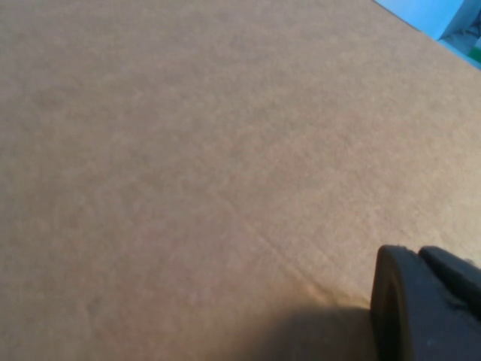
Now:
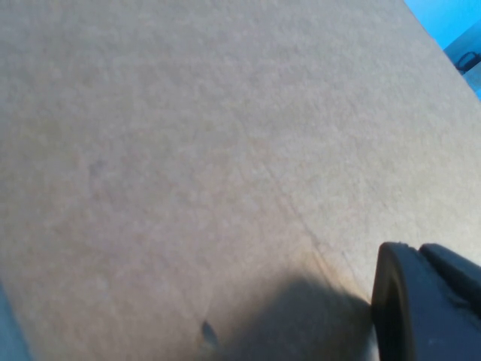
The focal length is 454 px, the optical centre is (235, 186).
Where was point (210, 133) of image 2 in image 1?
[201, 226]
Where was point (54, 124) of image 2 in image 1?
[51, 277]
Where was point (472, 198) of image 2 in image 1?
out of view
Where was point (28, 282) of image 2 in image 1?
out of view
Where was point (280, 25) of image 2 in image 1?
[253, 87]
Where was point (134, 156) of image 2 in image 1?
[131, 280]
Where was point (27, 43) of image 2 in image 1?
[14, 208]
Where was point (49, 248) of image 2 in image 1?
out of view
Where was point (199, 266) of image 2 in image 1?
out of view
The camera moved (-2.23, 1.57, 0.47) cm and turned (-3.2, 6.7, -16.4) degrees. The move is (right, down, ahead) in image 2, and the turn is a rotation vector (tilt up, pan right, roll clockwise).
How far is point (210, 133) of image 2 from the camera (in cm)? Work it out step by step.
Match in image 1: (201, 226)
Lens distortion: small
Without the rotation = (201, 226) rotated by (3.2, -6.7, 16.4) degrees = (141, 182)
Shift in x = 141 - 210 = -69 px
Pixels from centre = 141 - 235 = -94 px
Depth = (focal length * move right - pixels from centre * move ahead) / shift = (454 * (-2.23) - (-94) * 0.47) / (-69) = (-1012.42 - (-44.18)) / (-69) = -968.24 / (-69) = 14.0 cm
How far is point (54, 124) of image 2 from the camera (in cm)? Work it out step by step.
Match in image 1: (51, 277)
Lens distortion: small
Without the rotation = (51, 277) rotated by (3.2, -6.7, 16.4) degrees = (-28, 190)
Shift in x = -28 - 54 = -82 px
Pixels from centre = -28 - 235 = -263 px
Depth = (focal length * move right - pixels from centre * move ahead) / shift = (454 * (-2.23) - (-263) * 0.47) / (-82) = (-1012.42 - (-123.61)) / (-82) = -888.81 / (-82) = 10.8 cm
